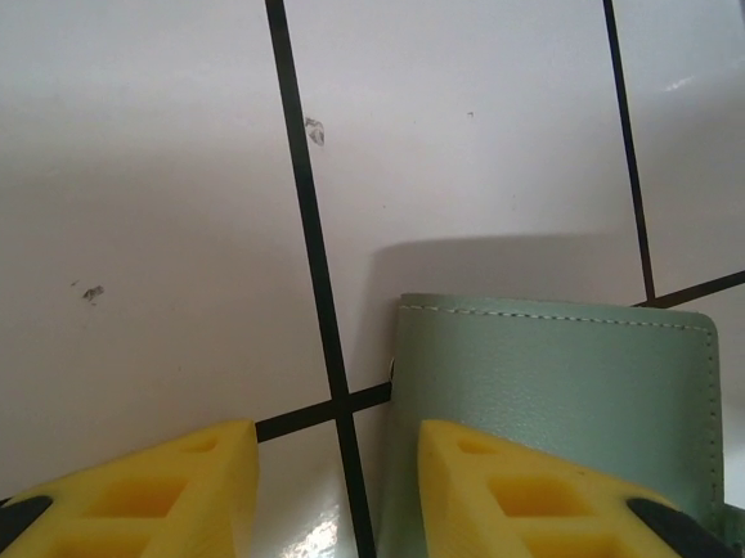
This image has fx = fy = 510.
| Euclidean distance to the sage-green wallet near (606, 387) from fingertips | 5 centimetres |
